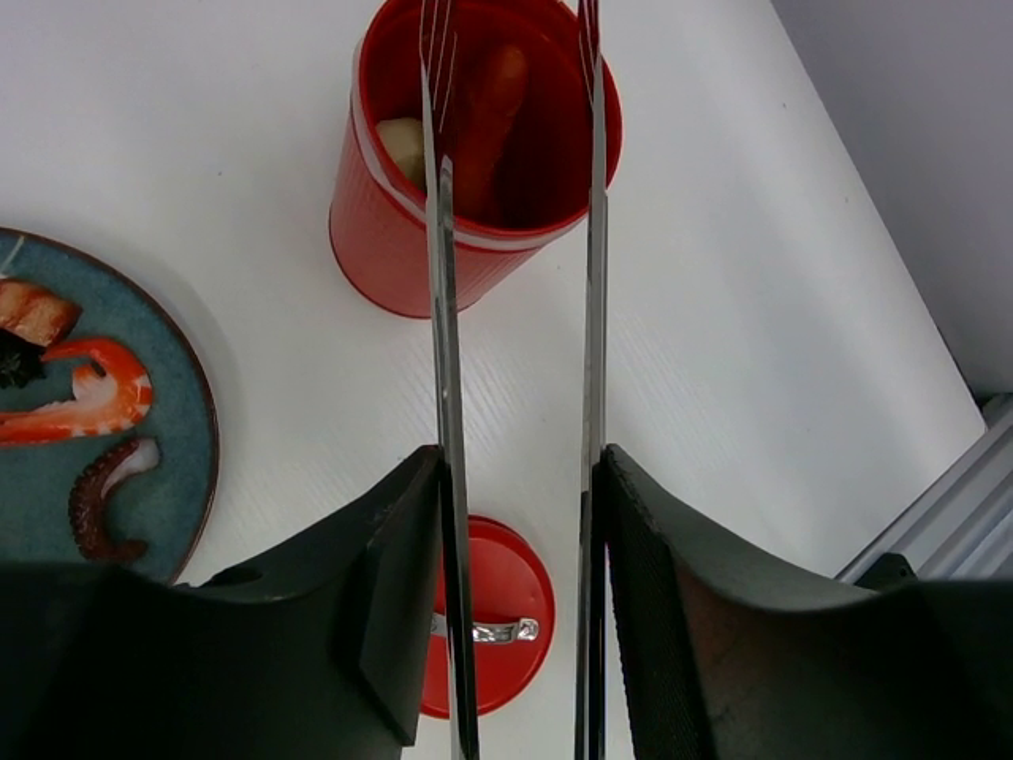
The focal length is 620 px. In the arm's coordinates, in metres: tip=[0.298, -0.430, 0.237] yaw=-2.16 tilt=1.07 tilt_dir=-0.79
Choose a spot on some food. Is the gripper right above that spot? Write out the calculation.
Food: pixel (37, 315)
Where the gripper would land: (390, 473)
Gap right in the picture: about -0.165 m
Gap up in the picture: about 0.069 m
Picture right, in the arm's axes = (cos(yaw), sin(yaw)) = (cos(-2.16), sin(-2.16)) = (-0.556, -0.831)
Picture up, in the arm's axes = (-sin(yaw), cos(yaw)) = (0.831, -0.556)
Move = gap right * picture right + gap up * picture up = -0.165 * (-0.556, -0.831) + 0.069 * (0.831, -0.556) = (0.149, 0.099) m
Target = tip + move = (0.298, -0.430) + (0.149, 0.099) = (0.447, -0.331) m
Length of the move = sqrt(0.149^2 + 0.099^2) = 0.179 m
Lined up (within 0.02 m)? 0.179 >= 0.02, so no
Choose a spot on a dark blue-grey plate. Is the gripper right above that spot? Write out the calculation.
Dark blue-grey plate: pixel (160, 507)
Where the gripper would land: (390, 473)
Gap right in the picture: about -0.112 m
Gap up in the picture: about -0.017 m
Picture right, in the arm's axes = (cos(yaw), sin(yaw)) = (cos(-2.16), sin(-2.16)) = (-0.556, -0.831)
Picture up, in the arm's axes = (-sin(yaw), cos(yaw)) = (0.831, -0.556)
Move = gap right * picture right + gap up * picture up = -0.112 * (-0.556, -0.831) + (-0.017) * (0.831, -0.556) = (0.048, 0.103) m
Target = tip + move = (0.298, -0.430) + (0.048, 0.103) = (0.346, -0.327) m
Length of the move = sqrt(0.048^2 + 0.103^2) = 0.114 m
Lined up (within 0.02 m)? 0.114 >= 0.02, so no
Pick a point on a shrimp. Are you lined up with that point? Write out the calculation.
Shrimp: pixel (114, 399)
Where the gripper would land: (390, 473)
Gap right in the picture: about -0.134 m
Gap up in the picture: about 0.033 m
Picture right, in the arm's axes = (cos(yaw), sin(yaw)) = (cos(-2.16), sin(-2.16)) = (-0.556, -0.831)
Picture up, in the arm's axes = (-sin(yaw), cos(yaw)) = (0.831, -0.556)
Move = gap right * picture right + gap up * picture up = -0.134 * (-0.556, -0.831) + 0.033 * (0.831, -0.556) = (0.102, 0.093) m
Target = tip + move = (0.298, -0.430) + (0.102, 0.093) = (0.400, -0.337) m
Length of the move = sqrt(0.102^2 + 0.093^2) = 0.138 m
Lined up (within 0.02 m)? 0.138 >= 0.02, so no
